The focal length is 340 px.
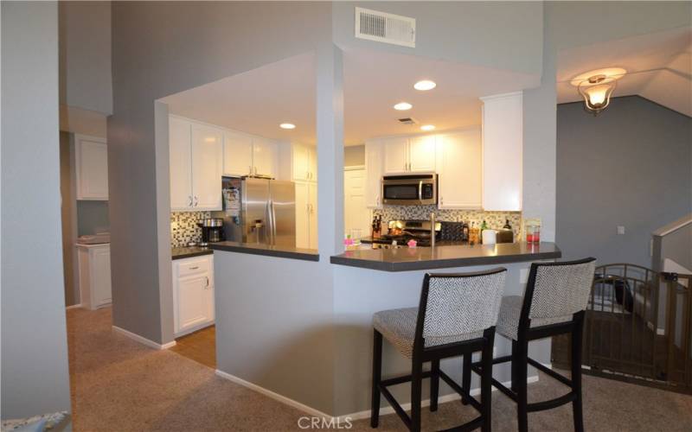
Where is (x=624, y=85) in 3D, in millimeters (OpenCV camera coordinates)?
(2813, -1317, 3449)

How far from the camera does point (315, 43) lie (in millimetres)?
2049

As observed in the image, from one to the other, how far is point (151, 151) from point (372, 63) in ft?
7.05

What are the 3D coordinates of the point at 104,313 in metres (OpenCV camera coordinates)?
(-2.96, 1.19, 4.18)

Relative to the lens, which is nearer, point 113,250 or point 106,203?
point 113,250

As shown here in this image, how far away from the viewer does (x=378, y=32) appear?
2.05 meters

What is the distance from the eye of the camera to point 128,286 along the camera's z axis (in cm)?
335

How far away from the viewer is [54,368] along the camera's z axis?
1325mm

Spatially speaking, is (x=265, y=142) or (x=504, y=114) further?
(x=265, y=142)

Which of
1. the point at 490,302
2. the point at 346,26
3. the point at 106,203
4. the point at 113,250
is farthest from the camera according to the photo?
the point at 106,203

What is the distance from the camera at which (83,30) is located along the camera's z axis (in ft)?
10.5

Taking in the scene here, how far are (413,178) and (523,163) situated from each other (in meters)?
1.81

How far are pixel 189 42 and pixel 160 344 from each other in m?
2.64

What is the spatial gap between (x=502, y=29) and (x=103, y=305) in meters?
5.28

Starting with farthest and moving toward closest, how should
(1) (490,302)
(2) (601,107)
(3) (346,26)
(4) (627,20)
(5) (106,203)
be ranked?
(5) (106,203), (2) (601,107), (4) (627,20), (3) (346,26), (1) (490,302)

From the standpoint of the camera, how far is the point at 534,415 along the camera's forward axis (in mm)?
2127

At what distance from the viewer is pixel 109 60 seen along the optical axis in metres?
3.42

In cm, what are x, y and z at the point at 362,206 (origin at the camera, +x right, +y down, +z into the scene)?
(25, -16, 536)

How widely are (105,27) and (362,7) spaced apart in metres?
2.89

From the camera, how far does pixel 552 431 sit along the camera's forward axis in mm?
1963

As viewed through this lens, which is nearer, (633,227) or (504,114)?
(504,114)

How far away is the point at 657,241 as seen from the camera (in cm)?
332

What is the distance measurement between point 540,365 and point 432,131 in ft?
10.1
